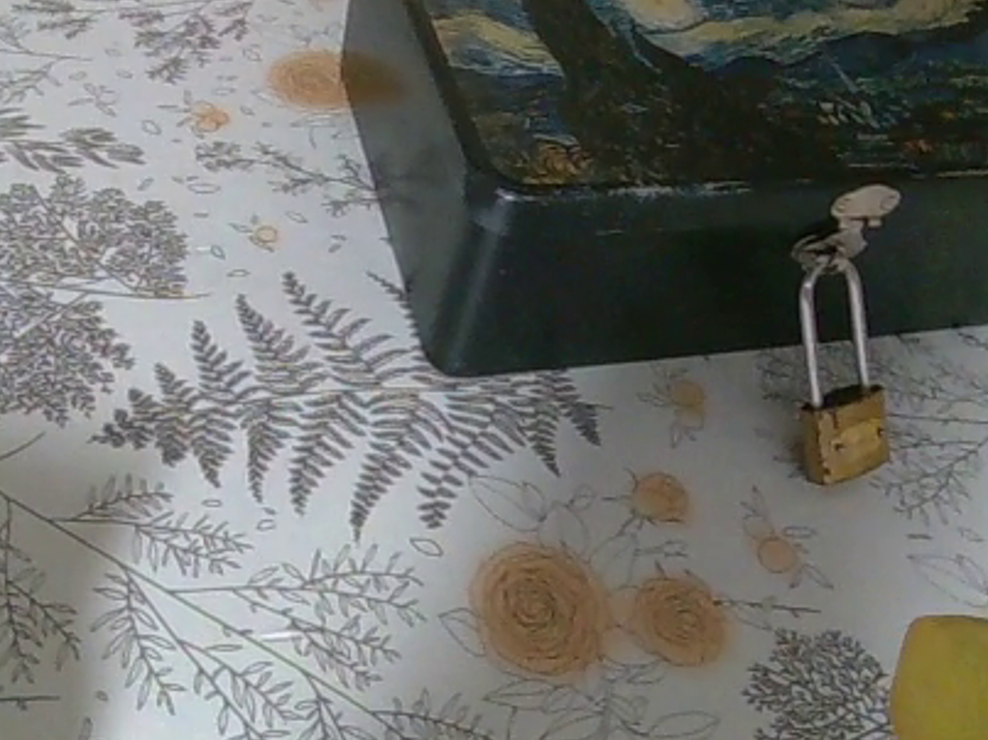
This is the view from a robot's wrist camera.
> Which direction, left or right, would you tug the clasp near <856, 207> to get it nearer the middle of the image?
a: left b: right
a
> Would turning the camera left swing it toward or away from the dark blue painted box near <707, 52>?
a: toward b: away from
b
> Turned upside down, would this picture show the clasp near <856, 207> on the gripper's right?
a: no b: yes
a
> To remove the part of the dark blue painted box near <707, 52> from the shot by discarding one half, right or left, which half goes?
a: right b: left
a
